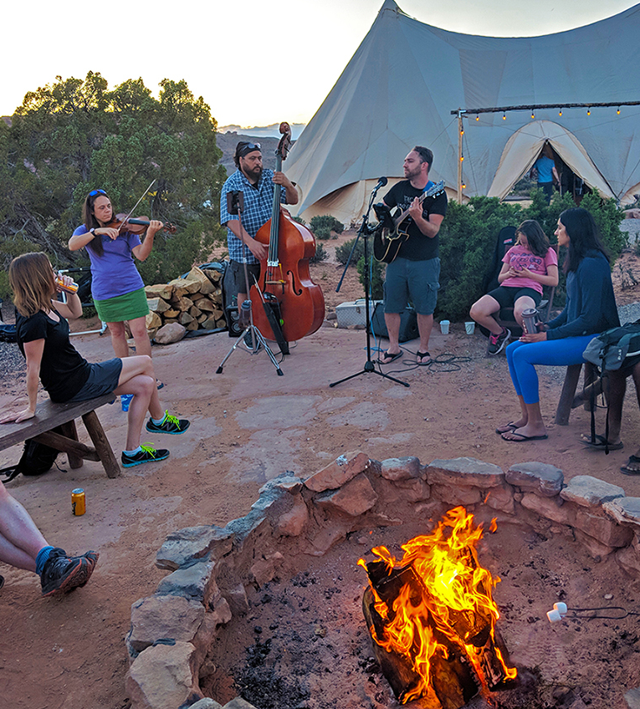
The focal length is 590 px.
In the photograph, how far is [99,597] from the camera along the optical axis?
2617 mm

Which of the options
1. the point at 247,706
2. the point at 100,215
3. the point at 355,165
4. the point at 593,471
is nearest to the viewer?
the point at 247,706

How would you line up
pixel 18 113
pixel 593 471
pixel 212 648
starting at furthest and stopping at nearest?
pixel 18 113 > pixel 593 471 > pixel 212 648

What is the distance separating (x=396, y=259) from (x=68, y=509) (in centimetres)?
343

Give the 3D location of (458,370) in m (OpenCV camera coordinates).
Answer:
(1.24, 0.15, 5.29)

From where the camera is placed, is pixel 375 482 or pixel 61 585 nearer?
pixel 61 585

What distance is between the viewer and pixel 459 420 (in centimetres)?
423

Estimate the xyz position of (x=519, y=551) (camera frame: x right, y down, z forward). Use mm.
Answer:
(909, 899, 2704)

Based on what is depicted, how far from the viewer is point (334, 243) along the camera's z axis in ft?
47.3

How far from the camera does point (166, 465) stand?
12.8 ft

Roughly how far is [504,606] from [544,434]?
1.63 metres

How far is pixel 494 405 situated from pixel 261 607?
8.64ft

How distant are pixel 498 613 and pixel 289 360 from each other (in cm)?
395

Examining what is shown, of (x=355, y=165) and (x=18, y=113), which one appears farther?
(x=355, y=165)

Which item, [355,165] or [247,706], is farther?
[355,165]

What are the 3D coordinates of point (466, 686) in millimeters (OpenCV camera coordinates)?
(482, 1095, 1955)

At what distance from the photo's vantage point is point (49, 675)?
2.19m

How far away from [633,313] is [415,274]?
281 cm

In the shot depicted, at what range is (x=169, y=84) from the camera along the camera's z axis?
1018 centimetres

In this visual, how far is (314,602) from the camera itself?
2.50 meters

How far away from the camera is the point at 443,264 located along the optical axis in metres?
6.80

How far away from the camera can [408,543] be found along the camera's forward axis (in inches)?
97.3

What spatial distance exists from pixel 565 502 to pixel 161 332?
5.41m
